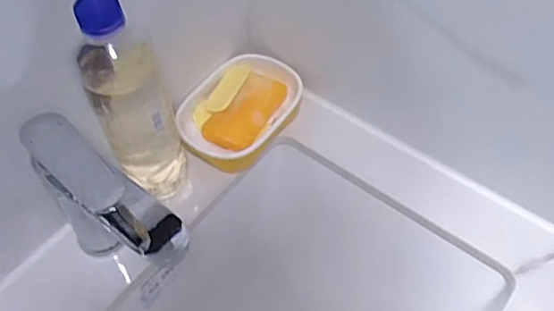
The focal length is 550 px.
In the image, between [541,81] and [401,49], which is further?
[401,49]

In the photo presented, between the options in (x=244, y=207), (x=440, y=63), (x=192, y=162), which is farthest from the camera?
(x=244, y=207)

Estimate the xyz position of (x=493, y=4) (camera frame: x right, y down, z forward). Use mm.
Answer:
(164, -115, 416)

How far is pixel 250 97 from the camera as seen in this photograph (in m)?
0.601

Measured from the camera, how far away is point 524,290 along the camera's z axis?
50.7 cm

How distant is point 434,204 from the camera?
608mm

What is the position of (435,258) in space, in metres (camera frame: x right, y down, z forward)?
(0.167, 0.109, 0.581)

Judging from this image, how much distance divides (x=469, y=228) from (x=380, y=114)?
0.154 m

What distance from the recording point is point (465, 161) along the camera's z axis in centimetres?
55.8

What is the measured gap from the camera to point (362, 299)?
2.033 ft

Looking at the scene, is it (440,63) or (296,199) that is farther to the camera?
(296,199)

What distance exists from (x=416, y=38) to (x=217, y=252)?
331 mm

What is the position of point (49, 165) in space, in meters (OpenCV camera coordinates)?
(-0.171, 0.008, 0.413)

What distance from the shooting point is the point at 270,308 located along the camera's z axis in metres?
0.645

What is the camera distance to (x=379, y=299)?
0.613 m

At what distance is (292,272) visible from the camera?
0.643 metres

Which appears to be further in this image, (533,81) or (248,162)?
(248,162)

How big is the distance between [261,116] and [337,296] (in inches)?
8.78

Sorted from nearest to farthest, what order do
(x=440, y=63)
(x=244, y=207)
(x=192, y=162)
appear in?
(x=440, y=63) → (x=192, y=162) → (x=244, y=207)

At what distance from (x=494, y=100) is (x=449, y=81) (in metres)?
0.043

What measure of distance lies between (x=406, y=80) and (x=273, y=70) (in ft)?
0.527

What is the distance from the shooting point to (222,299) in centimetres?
64.7

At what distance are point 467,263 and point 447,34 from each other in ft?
0.780
